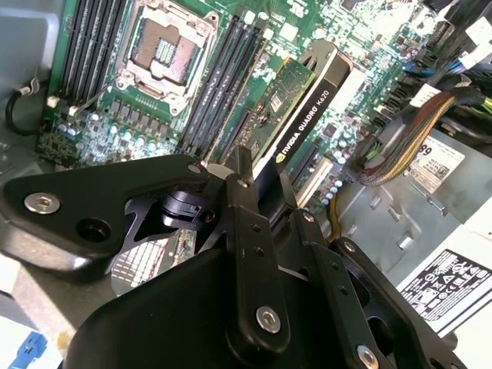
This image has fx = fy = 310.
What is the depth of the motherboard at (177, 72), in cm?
30.1
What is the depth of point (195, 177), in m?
0.107
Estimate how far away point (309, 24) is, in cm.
27.5
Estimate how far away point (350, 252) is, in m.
0.115
